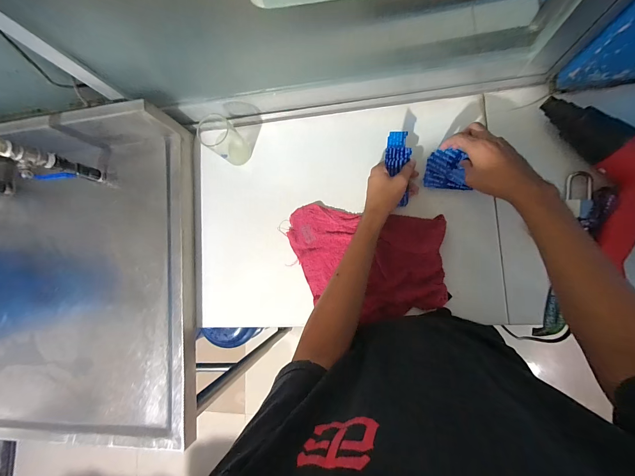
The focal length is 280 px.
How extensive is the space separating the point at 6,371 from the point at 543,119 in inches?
45.53

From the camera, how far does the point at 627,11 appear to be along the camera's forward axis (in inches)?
13.85

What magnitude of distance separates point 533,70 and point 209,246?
2.225ft

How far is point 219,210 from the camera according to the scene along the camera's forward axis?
613 millimetres

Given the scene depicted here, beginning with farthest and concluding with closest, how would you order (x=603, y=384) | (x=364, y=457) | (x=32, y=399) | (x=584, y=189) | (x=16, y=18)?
(x=32, y=399)
(x=584, y=189)
(x=16, y=18)
(x=603, y=384)
(x=364, y=457)

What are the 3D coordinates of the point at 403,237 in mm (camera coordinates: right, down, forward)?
(157, -2, 506)

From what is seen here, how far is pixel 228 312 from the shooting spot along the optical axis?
60.7 centimetres

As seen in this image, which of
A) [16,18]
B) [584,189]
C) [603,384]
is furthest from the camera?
[584,189]

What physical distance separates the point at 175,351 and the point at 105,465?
1661mm

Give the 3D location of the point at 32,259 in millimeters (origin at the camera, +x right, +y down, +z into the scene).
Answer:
(-634, 48, 618)

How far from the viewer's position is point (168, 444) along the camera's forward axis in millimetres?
509

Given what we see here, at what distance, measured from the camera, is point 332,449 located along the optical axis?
0.748ft

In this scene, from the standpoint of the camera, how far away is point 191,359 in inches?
21.24

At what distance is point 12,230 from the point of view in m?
0.629

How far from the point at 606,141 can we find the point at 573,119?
5.6 cm

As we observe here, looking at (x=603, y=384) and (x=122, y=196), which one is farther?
(x=122, y=196)

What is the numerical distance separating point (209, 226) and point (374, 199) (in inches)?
14.05

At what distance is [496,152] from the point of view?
1.241 feet

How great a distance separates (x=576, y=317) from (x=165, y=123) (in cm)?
68.2

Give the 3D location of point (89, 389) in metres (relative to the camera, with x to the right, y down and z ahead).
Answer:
(-0.461, 0.306, 0.561)

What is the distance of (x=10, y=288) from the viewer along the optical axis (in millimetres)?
609

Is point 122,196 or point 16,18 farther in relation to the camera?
point 122,196

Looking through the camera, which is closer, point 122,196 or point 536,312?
point 536,312
